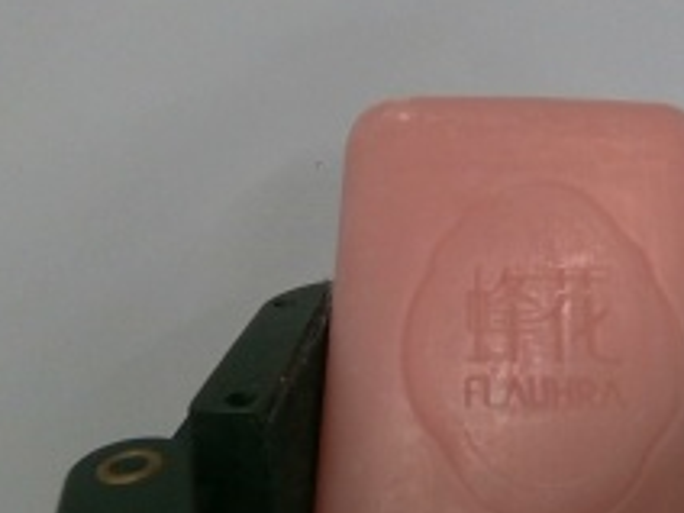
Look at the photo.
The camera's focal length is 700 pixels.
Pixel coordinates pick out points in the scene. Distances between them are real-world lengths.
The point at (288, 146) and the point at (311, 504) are 8.0 centimeters apart.
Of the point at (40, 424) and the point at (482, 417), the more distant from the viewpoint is the point at (40, 424).
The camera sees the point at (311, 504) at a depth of 8.1 centimeters.
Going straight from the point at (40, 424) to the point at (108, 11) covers 9.1 centimeters.
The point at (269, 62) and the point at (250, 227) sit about 3.9 centimeters from each other.
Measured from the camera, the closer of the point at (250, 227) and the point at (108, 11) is the point at (250, 227).
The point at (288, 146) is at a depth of 14.3 centimeters.
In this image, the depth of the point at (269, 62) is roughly 15.3 centimeters.
